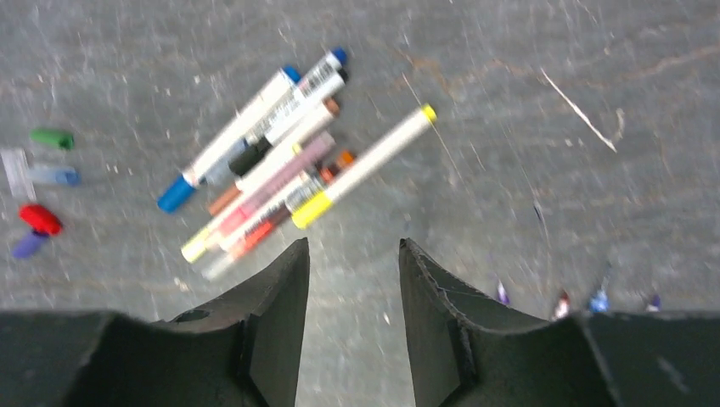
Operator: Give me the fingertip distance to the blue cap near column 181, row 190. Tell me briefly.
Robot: 7.1 in away.
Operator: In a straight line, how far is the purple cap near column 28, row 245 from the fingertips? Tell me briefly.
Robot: roughly 12.4 in
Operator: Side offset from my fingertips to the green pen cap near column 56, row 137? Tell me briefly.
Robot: It comes to 9.5 in to the left.
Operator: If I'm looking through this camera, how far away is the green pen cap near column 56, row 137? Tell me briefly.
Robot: About 11.5 in from the camera.
